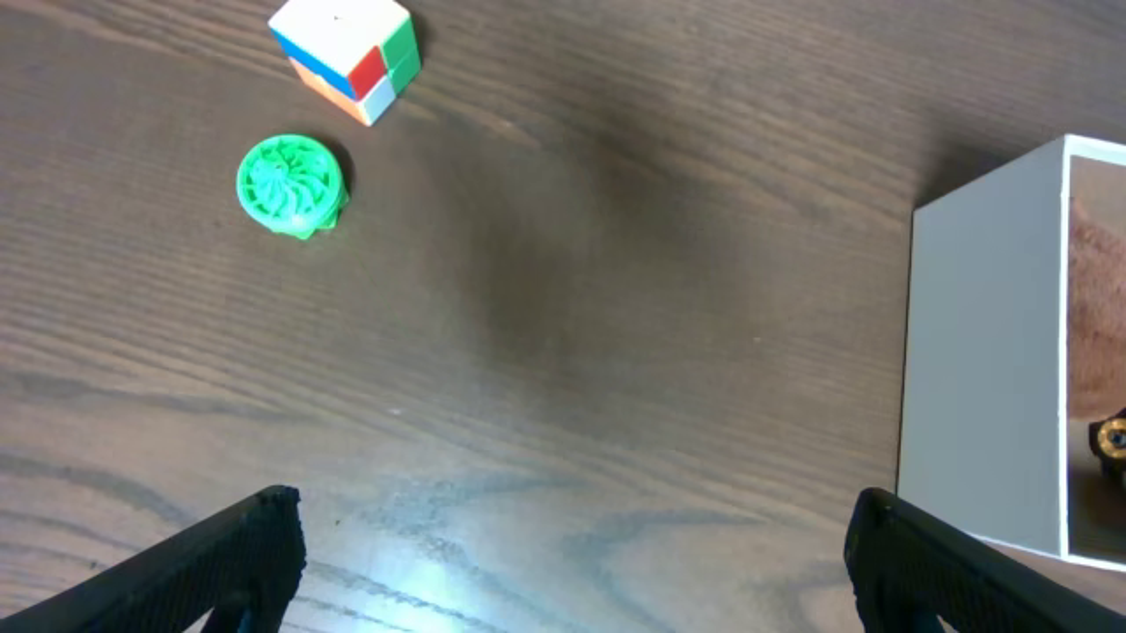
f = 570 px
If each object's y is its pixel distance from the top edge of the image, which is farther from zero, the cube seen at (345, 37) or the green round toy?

the green round toy

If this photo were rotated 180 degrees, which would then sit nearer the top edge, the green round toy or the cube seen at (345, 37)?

the green round toy

